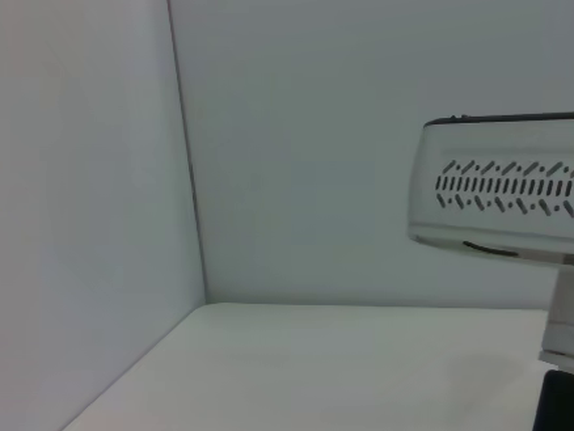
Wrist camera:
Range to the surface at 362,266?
79.7 centimeters
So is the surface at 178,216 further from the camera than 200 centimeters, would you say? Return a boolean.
false
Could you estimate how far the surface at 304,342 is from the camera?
74.5 centimeters
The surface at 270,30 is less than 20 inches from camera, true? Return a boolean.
false
